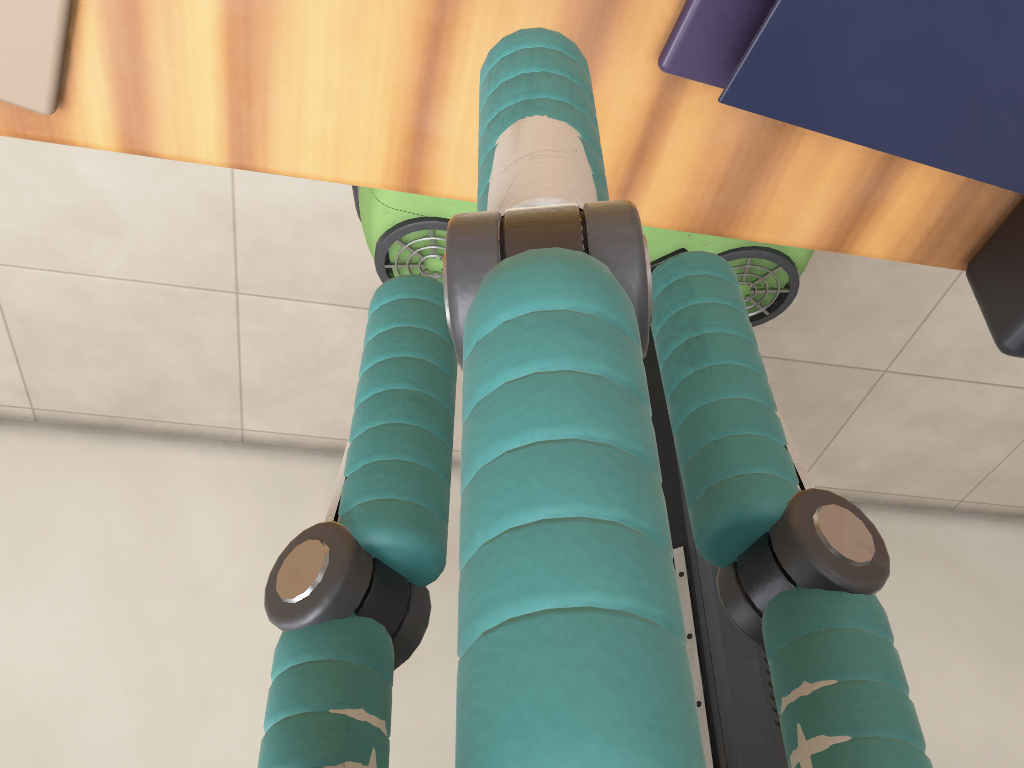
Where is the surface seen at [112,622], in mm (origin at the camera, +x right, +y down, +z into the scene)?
(-636, 379, 1549)

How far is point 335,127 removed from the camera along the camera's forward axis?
0.372 m

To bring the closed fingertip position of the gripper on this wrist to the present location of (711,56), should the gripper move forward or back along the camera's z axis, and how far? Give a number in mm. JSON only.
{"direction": "forward", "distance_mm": 209}

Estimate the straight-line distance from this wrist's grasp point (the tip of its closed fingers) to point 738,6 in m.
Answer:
0.236

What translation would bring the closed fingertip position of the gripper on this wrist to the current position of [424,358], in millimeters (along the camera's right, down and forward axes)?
(-17, 10, 2)

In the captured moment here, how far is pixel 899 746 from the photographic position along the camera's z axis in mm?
95

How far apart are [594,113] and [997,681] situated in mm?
1987

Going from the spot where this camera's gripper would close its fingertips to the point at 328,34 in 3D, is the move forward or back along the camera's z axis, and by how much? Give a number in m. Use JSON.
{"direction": "forward", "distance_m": 0.210}

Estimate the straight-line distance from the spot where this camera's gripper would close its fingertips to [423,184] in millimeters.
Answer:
274

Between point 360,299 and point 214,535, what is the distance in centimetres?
50.7

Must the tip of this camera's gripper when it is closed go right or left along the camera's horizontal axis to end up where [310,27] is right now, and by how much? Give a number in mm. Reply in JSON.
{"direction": "left", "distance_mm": 75}

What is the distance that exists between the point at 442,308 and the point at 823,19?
0.739 feet

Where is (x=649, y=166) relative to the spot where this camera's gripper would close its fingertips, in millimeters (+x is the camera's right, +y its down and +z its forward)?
(50, -73, 257)

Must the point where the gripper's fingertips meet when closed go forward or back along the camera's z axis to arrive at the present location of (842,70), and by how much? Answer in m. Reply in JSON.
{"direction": "forward", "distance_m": 0.191}

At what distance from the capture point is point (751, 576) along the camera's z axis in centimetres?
11.3

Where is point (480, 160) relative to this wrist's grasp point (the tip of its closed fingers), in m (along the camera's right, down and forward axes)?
(-0.009, -0.011, -0.027)

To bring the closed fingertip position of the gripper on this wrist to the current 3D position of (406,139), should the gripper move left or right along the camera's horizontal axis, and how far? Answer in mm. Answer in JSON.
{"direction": "left", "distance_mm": 46}

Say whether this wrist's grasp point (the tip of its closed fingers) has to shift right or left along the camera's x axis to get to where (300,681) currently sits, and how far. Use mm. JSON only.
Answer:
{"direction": "left", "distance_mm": 28}

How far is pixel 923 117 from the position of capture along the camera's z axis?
1.110 feet

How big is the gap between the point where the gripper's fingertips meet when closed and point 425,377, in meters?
0.021
